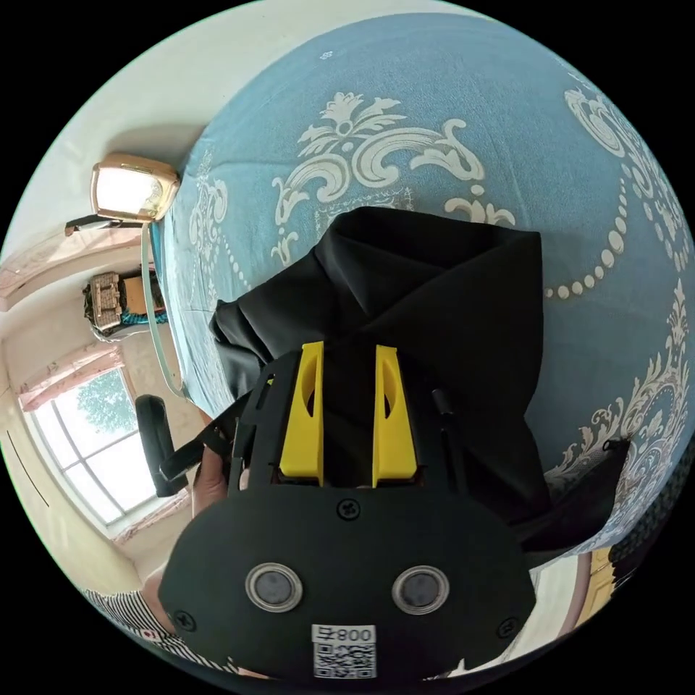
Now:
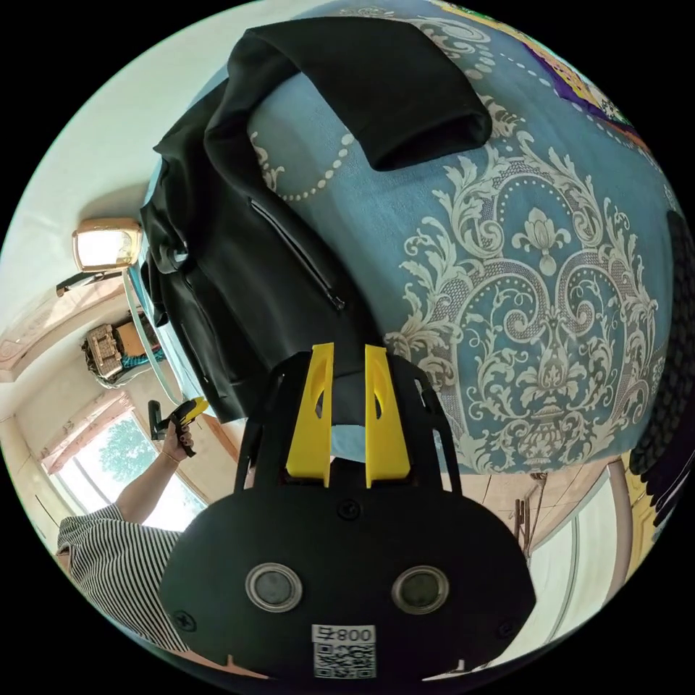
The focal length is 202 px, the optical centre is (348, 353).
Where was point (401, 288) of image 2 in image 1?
[567, 444]
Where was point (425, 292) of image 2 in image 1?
[579, 451]
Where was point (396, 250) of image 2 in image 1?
[585, 412]
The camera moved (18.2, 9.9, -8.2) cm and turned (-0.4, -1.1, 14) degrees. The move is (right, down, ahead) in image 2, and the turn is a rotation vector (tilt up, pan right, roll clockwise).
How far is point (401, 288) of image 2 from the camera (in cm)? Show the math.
Same point in image 1: (567, 444)
Lens distortion: too large to triangulate
Estimated depth ~ 19.4 cm
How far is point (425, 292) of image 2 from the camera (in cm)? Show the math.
Same point in image 1: (579, 451)
Lens distortion: too large to triangulate
Estimated depth ~ 18.4 cm
